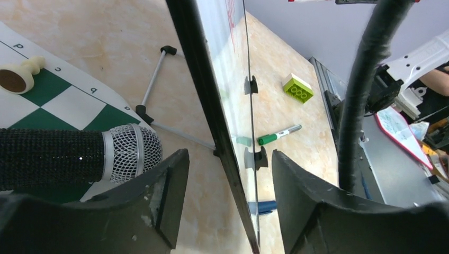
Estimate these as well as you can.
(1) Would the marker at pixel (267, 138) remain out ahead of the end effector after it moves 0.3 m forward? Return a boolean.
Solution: False
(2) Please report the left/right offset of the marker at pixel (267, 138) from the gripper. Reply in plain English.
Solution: Should be 0.060 m right.
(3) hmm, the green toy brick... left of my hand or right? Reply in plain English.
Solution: Easy: right.
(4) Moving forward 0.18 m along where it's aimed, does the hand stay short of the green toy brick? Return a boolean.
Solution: True
